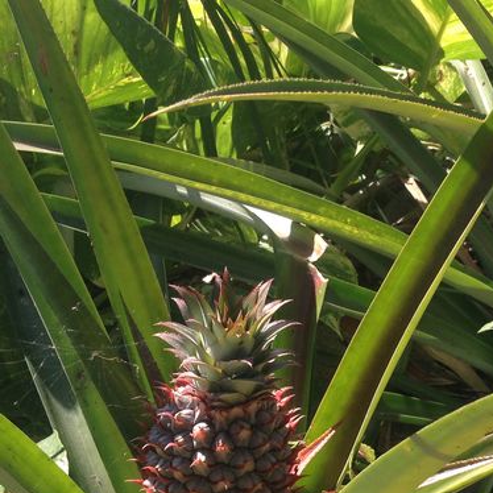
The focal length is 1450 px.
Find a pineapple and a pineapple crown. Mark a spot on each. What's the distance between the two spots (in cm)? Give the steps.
Pineapple: at (222, 429), depth ≈ 96.4 cm
Pineapple crown: at (227, 340), depth ≈ 96.1 cm
Difference across the image ≈ 5.9 cm
Depth difference = 96.4 - 96.1 = 0.3 cm
Straight-line distance = √(difference across the image² + depth difference²) = √(5.9² + 0.3²) = 5.9 cm
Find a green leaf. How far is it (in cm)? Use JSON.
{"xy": [295, 207], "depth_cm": 114.6}
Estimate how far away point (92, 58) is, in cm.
149.7
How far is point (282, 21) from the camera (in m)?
1.197
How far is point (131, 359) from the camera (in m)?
1.090
